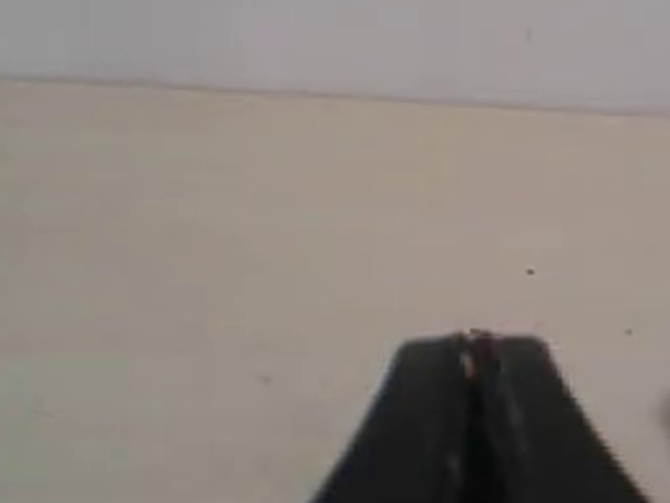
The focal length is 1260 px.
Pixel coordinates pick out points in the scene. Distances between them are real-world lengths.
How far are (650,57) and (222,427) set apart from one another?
0.35m

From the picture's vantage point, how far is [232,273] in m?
0.55

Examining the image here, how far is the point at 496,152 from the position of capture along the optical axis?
0.66 meters

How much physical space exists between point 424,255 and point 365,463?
482 millimetres

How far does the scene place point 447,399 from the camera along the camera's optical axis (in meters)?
0.10

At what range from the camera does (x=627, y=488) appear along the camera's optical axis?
8.9 centimetres

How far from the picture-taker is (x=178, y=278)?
540 mm

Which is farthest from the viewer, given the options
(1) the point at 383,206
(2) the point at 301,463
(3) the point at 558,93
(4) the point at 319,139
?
(3) the point at 558,93

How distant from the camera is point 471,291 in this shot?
55.7 cm

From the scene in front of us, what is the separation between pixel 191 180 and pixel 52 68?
109mm

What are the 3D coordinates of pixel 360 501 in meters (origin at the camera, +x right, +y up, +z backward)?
(0.002, -0.017, -0.089)

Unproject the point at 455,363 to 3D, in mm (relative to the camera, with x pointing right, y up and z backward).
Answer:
(10, -10, -110)

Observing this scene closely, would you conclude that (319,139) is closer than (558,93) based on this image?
Yes

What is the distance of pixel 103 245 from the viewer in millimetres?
553

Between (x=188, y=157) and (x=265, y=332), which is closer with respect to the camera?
(x=265, y=332)

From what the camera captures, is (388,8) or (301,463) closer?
(301,463)

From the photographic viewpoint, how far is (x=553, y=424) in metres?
0.10

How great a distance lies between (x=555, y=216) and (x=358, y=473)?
20.95 inches

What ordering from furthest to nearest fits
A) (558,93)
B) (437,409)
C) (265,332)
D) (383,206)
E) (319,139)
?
(558,93), (319,139), (383,206), (265,332), (437,409)

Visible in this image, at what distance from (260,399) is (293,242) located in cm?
10.2

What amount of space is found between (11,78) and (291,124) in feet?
0.47

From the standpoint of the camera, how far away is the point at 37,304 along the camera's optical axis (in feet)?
1.70

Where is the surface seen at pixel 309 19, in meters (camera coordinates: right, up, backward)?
(-0.014, 0.120, -0.650)
